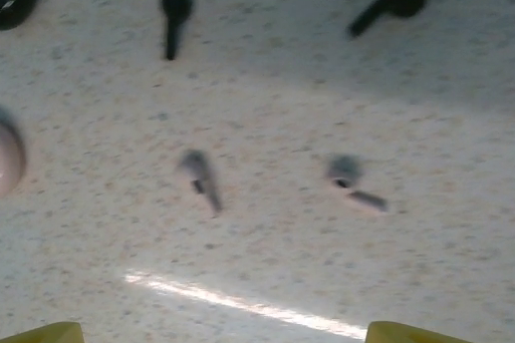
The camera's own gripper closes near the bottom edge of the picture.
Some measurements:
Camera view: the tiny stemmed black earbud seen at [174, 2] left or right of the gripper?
left
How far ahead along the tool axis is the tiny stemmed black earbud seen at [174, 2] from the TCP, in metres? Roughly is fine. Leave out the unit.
0.14
